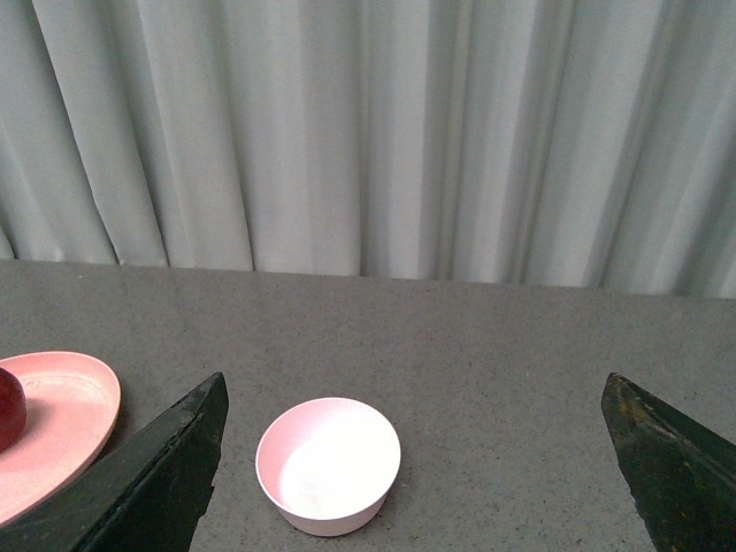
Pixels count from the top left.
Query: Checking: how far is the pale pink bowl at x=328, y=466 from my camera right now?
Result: 427 mm.
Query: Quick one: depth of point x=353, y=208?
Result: 684 mm.
